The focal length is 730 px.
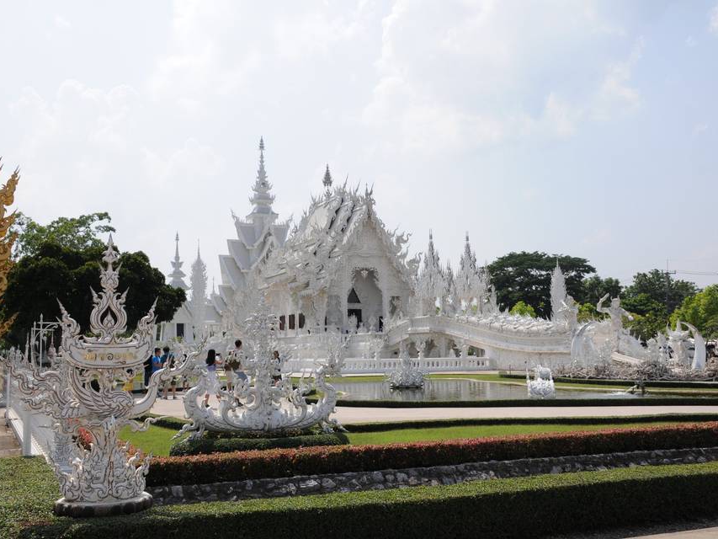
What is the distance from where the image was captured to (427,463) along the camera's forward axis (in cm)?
893

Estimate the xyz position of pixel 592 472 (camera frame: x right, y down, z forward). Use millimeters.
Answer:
(2819, 2458, 8882)

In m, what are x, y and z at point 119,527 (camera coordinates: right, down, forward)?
(-1.91, 2.06, 5.84)

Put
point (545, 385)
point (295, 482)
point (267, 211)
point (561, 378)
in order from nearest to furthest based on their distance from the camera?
1. point (295, 482)
2. point (545, 385)
3. point (561, 378)
4. point (267, 211)

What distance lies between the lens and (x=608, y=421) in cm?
1239

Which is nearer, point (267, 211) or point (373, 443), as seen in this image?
point (373, 443)

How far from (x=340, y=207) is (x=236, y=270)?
419 inches

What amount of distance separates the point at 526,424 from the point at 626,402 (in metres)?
4.85

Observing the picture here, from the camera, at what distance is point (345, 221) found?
4012 cm

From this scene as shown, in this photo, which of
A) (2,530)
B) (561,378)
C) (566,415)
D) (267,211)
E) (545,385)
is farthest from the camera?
(267,211)

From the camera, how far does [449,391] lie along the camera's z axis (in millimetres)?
19497

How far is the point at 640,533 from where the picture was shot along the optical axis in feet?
27.0

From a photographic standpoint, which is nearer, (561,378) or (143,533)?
(143,533)

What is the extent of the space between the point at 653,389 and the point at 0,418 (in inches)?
643

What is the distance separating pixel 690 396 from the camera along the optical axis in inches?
657

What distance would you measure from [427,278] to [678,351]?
16349mm

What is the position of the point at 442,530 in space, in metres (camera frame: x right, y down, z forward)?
(0.85, 2.66, 7.50)

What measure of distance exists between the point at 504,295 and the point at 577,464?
59.6m

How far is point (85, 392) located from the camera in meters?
6.26

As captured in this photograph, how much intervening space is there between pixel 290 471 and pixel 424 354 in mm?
27258

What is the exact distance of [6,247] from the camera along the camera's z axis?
21.5m

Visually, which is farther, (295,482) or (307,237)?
(307,237)

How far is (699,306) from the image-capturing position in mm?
54130
